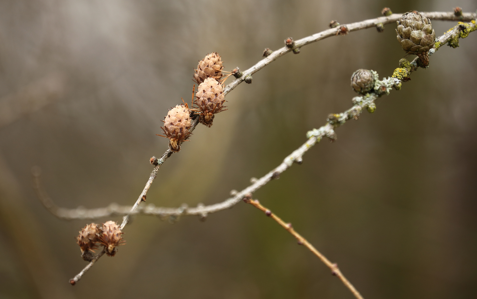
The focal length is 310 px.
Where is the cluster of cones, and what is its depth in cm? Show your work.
Pixel: (200, 100)
Edges: (169, 147), (221, 60)
Apparent size = √((221 - 169)² + (147 - 60)²) = 101 px
Physical size ≈ 4.8 cm
Depth = focal length × physical size / apparent size = 310 × 4.8 / 101 = 14.7 cm
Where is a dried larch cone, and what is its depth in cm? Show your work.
Pixel: (416, 35)
Edges: (407, 12), (427, 65)
Apparent size = √((427 - 407)² + (65 - 12)²) = 57 px
Physical size ≈ 2.7 cm
Depth = focal length × physical size / apparent size = 310 × 2.7 / 57 = 14.7 cm
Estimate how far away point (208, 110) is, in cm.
14.8
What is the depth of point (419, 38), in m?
0.15
